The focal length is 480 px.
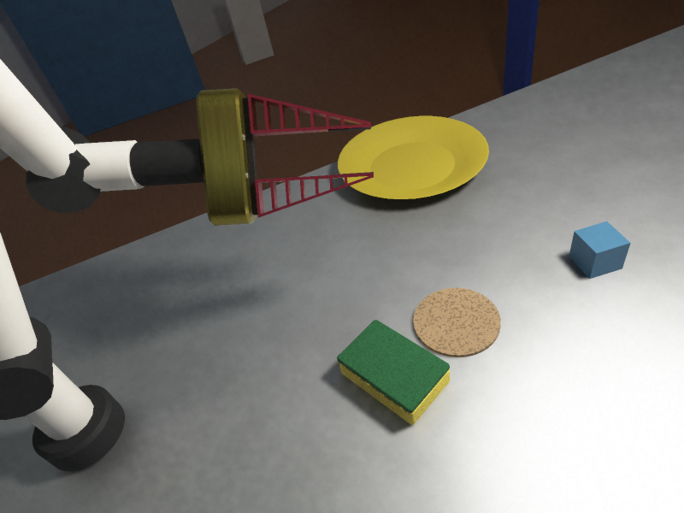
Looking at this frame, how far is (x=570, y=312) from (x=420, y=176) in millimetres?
300

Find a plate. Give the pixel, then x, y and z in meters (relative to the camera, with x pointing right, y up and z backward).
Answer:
(414, 156), at (0.112, 0.155, -0.749)

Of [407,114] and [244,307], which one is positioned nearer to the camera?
[244,307]

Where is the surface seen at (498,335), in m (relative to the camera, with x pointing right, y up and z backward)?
(0.161, -0.081, -0.494)

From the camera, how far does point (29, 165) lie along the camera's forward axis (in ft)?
1.314

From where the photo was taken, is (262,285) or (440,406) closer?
(440,406)

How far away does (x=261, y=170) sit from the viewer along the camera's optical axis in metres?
2.068

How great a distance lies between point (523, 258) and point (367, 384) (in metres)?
0.247

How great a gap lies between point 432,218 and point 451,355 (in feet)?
0.720

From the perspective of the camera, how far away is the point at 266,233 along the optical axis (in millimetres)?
680

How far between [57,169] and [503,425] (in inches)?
17.69

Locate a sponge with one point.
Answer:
(394, 370)

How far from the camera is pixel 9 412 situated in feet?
1.293

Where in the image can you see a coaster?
(456, 322)

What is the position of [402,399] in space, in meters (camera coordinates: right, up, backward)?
(0.054, -0.128, -0.429)

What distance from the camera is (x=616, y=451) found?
395mm

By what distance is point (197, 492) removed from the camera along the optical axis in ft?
1.410

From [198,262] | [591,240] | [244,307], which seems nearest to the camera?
[591,240]

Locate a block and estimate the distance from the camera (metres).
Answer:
[598, 250], 0.502 metres

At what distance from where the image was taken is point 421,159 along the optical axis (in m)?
0.740

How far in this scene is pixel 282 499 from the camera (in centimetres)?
41.2
